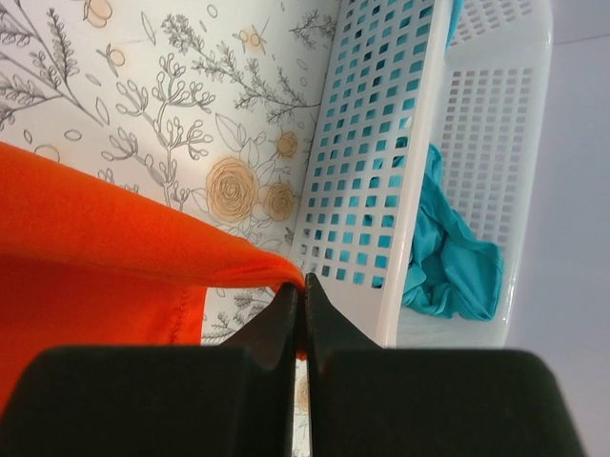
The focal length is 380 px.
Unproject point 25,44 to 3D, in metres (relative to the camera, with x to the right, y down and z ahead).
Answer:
(-0.108, -0.073, 0.143)

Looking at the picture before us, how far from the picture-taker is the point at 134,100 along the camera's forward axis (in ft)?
0.578

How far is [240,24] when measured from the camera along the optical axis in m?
0.217

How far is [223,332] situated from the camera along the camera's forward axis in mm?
231

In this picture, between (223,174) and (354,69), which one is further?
(354,69)

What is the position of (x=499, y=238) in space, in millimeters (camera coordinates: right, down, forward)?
(194, 6, 372)

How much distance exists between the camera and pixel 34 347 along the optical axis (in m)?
0.143

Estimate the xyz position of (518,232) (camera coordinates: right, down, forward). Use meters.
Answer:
(0.211, 0.000, 0.367)

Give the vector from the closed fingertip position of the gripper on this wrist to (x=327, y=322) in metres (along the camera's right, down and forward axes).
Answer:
(0.007, 0.003, -0.056)

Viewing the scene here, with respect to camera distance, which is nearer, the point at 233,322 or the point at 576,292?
the point at 233,322

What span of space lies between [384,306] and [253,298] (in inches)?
4.11

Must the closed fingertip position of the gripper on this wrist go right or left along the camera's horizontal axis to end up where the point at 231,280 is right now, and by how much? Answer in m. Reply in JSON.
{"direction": "left", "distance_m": 0.027}

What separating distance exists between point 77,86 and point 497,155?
375 mm

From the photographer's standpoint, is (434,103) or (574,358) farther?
(574,358)

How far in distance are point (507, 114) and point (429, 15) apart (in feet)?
0.798

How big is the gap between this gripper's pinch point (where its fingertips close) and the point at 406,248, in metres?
0.055

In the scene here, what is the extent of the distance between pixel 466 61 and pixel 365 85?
0.816 feet

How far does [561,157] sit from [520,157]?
0.043 meters

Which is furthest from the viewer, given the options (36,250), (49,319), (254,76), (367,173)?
(254,76)

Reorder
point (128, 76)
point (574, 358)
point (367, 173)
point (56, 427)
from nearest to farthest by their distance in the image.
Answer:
point (56, 427), point (128, 76), point (367, 173), point (574, 358)

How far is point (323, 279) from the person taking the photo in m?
0.222

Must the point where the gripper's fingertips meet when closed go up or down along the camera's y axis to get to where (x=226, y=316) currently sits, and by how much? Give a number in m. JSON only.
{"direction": "down", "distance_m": 0.033}

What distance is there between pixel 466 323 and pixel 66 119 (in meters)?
0.355

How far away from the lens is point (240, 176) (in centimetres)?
22.9

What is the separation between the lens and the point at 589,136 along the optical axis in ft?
1.200

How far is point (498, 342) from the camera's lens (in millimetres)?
351

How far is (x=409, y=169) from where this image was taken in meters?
0.178
